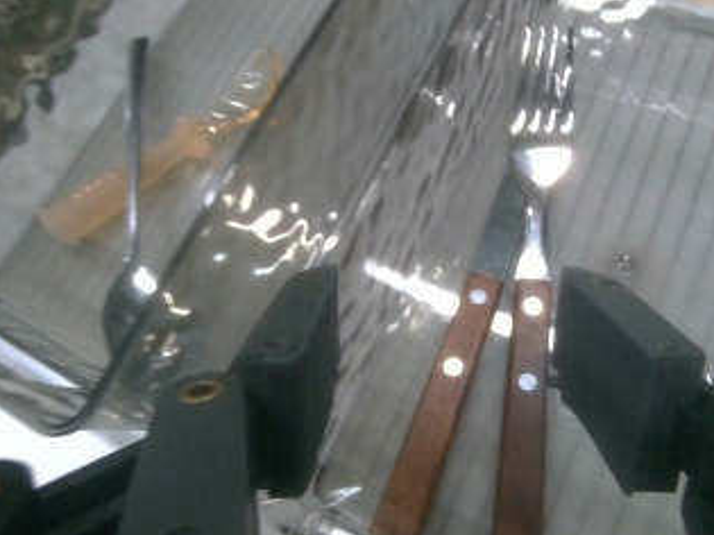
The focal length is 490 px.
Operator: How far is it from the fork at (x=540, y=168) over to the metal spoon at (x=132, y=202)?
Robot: about 17.8 cm
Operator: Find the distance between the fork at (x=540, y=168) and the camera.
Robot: about 19.9 cm
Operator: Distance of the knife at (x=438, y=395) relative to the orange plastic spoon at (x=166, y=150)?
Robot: about 16.8 cm
